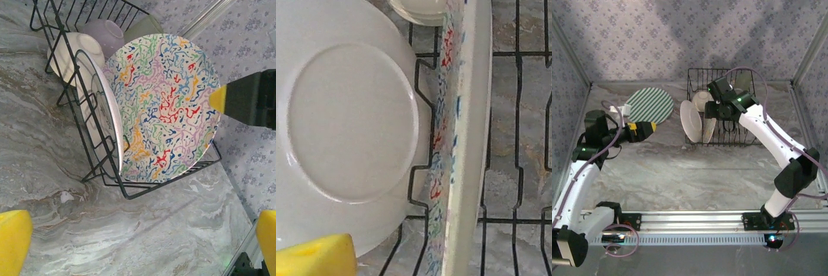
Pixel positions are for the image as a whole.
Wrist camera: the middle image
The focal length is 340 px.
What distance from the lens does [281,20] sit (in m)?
0.21

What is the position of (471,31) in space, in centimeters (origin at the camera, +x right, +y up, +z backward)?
(1.4, 2.5, -7.7)

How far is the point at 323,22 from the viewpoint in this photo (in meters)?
0.23

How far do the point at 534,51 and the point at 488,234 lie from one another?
0.591 ft

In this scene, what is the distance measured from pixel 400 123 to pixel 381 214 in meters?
0.07

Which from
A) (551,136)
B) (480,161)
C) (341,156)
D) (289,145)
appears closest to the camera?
(480,161)

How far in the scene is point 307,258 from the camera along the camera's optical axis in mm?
81

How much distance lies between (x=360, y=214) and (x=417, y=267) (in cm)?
11.1

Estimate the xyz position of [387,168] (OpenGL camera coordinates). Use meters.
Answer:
(-0.019, -0.022, -0.255)

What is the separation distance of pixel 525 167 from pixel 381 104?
0.15 metres

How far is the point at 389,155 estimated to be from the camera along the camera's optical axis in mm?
257

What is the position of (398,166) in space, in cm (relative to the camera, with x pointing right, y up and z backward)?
(-1.1, -2.1, -26.3)

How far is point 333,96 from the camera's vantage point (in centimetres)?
22.5

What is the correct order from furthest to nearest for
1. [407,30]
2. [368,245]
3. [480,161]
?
[407,30]
[368,245]
[480,161]

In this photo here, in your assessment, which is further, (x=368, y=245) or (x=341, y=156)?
(x=368, y=245)

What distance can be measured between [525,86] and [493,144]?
6.3 cm

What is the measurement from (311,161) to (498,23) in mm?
222

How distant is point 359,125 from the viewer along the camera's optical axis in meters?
0.24

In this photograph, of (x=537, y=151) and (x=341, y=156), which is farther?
(x=537, y=151)

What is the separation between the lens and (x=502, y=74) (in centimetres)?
31.8

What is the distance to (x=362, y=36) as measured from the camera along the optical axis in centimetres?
24.7

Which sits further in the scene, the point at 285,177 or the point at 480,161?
the point at 285,177

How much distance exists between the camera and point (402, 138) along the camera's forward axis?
0.875 ft
